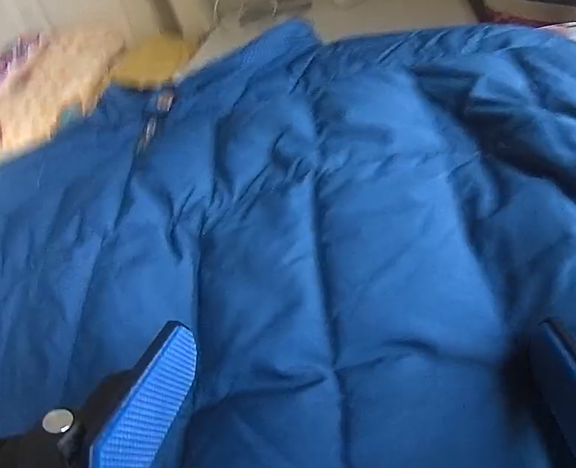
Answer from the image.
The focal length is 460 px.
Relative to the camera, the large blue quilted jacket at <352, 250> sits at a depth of 141 mm.
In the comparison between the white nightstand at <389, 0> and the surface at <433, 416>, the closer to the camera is the surface at <433, 416>.
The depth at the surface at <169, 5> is 904 mm.
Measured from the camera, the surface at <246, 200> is 172 mm away.
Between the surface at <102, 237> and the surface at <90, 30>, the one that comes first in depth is the surface at <102, 237>.
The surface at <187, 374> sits 117 mm from the camera.
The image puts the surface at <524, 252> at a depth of 123 mm.
